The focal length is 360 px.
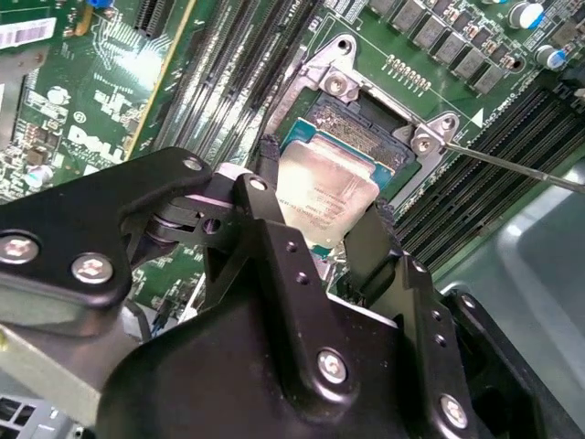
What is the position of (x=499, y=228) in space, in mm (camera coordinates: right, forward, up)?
(107, 185, -5)

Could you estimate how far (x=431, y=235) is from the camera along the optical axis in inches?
7.38

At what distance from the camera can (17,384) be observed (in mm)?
60

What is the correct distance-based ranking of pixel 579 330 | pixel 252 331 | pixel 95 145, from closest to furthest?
pixel 252 331 → pixel 579 330 → pixel 95 145

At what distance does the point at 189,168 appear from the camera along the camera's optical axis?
0.10m

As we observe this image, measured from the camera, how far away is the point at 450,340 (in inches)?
3.40

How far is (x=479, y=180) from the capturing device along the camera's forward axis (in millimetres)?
169

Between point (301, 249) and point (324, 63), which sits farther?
point (324, 63)

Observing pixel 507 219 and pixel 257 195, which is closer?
pixel 257 195

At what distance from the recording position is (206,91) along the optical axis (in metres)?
0.15

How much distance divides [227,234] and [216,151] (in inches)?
2.75

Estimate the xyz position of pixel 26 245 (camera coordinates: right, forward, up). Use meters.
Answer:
(-0.043, 0.058, -0.005)

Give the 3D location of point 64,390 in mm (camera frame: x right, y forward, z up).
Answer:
(-36, 56, -27)

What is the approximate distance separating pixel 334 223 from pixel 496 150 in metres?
0.08

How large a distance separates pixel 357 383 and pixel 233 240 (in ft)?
0.20

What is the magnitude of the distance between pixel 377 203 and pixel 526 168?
0.175 feet

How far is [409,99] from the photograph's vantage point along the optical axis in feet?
0.50

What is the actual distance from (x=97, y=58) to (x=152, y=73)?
0.074 feet

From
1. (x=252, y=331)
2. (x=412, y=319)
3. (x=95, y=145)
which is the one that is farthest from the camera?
(x=95, y=145)

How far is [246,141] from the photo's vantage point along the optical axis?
163mm

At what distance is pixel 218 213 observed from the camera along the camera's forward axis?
0.10 metres

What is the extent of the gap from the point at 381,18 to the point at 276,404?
13.5 cm
